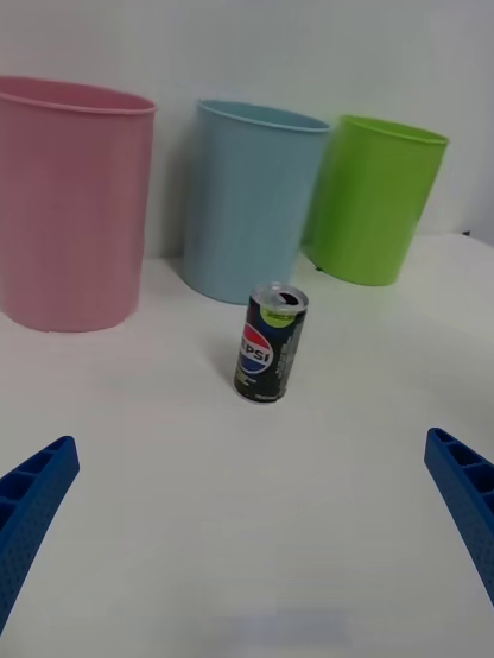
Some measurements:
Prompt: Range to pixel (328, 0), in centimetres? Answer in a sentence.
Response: Pixel (328, 0) sits 59.7 cm from the camera.

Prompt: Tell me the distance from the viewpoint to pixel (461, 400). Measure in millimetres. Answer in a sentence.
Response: Looking through the camera, pixel (461, 400) is about 487 mm away.

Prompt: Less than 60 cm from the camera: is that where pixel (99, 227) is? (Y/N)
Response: Y

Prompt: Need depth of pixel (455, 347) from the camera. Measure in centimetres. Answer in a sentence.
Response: The range from the camera to pixel (455, 347) is 58.9 cm.

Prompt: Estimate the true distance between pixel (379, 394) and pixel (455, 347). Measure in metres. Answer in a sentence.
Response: The direct distance between pixel (379, 394) and pixel (455, 347) works out to 0.178 m.

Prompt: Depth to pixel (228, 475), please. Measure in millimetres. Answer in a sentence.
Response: The range from the camera to pixel (228, 475) is 358 mm.

